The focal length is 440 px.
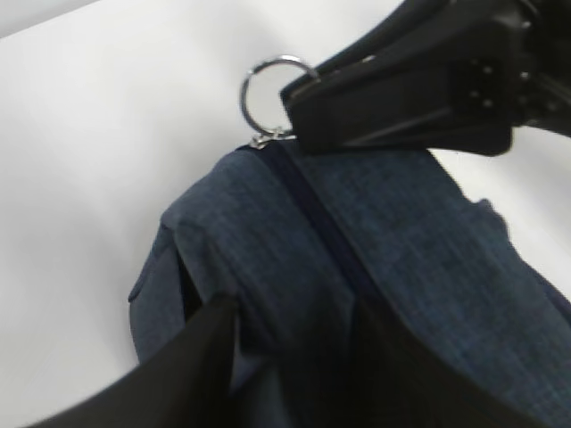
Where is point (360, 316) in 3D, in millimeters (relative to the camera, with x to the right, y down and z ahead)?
(19, 29, 108)

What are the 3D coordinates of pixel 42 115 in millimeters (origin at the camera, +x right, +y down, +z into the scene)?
(-187, -65, 340)

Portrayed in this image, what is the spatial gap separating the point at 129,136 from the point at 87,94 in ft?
0.17

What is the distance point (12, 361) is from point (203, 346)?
10.03 inches

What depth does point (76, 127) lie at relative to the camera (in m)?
0.34

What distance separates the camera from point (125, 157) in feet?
1.11

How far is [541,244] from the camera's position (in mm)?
376

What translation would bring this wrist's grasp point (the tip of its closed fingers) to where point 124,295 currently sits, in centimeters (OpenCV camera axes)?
(-11.2, 3.0, 18.1)

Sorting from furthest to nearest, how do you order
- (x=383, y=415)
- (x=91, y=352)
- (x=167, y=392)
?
1. (x=91, y=352)
2. (x=383, y=415)
3. (x=167, y=392)

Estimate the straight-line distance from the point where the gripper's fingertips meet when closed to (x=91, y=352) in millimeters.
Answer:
219

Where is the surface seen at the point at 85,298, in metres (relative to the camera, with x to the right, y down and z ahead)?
(-0.135, 0.066, 0.298)

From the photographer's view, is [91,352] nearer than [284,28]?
Yes

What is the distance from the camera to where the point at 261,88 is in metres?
0.38

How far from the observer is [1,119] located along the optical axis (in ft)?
1.10

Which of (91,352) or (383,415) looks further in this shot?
(91,352)

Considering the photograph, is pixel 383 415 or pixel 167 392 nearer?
pixel 167 392

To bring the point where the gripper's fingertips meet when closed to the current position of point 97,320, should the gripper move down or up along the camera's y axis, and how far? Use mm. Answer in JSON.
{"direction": "down", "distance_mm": 45}

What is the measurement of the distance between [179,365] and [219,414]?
0.03 metres

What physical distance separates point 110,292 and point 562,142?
41.8 cm

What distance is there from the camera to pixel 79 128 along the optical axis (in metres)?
0.34

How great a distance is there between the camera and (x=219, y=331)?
9.7cm

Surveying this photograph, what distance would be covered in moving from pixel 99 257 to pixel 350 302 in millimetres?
238

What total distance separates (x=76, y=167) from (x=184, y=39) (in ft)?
0.47

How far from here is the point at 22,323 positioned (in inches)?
11.24

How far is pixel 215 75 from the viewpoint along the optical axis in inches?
14.87

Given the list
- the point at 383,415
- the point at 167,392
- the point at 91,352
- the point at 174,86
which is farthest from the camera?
the point at 174,86

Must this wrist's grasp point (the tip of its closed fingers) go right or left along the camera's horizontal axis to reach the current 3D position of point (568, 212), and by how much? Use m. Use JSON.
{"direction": "right", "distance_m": 0.249}
